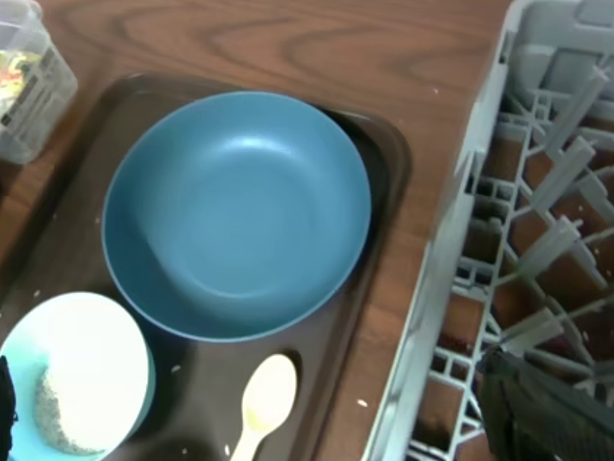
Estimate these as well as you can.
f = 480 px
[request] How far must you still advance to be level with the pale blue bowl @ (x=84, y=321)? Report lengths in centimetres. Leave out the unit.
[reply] 22.4
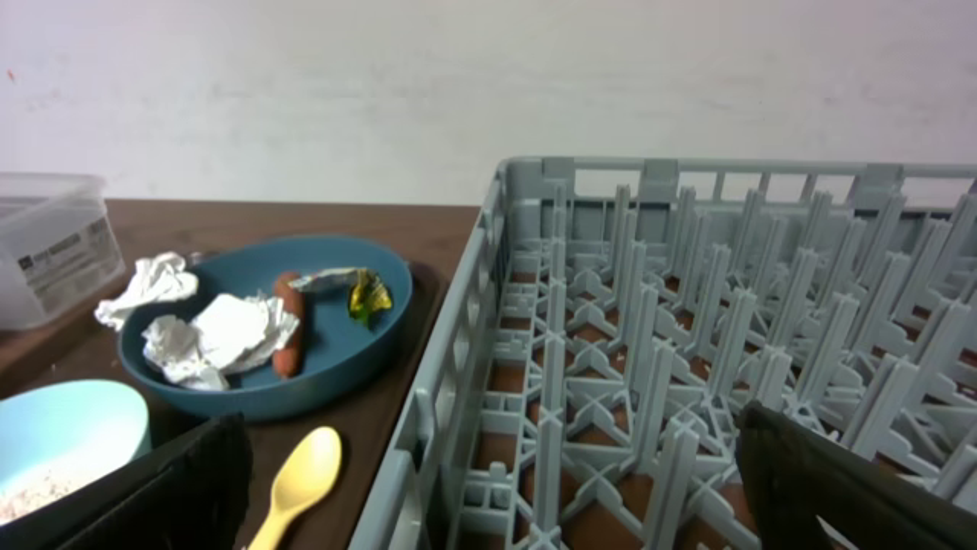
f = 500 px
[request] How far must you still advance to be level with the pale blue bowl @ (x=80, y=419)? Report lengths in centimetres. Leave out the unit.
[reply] 15.4
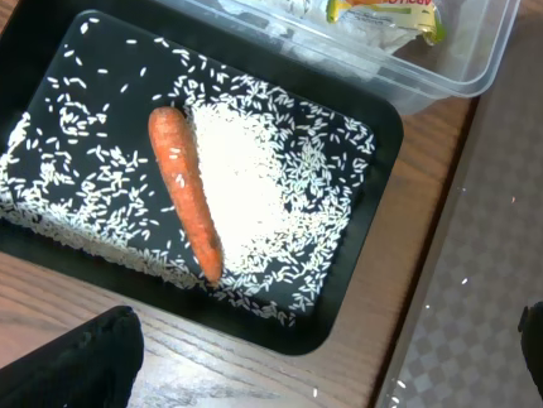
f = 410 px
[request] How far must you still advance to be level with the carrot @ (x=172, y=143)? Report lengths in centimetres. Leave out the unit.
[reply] 19.3
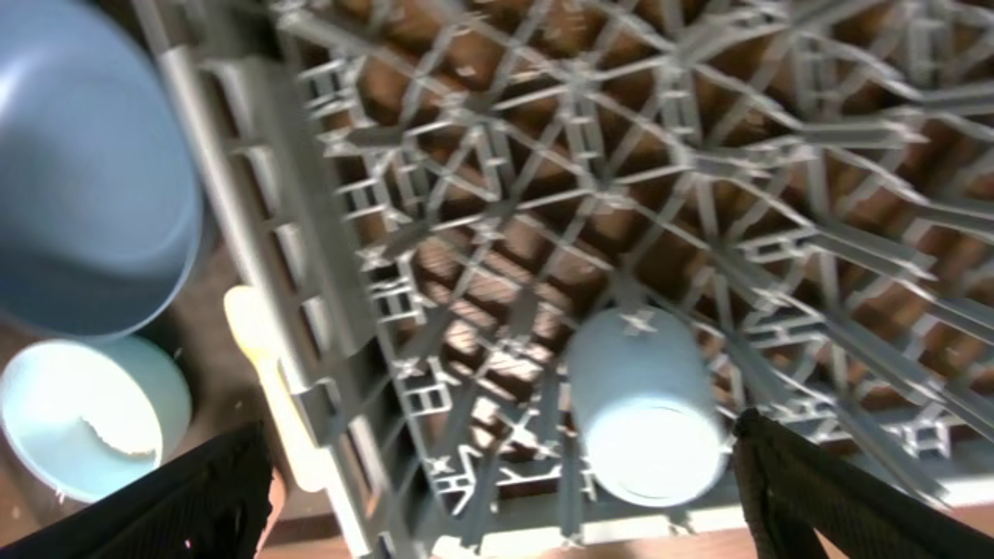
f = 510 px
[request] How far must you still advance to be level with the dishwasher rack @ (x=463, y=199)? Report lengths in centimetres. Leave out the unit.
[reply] 21.3
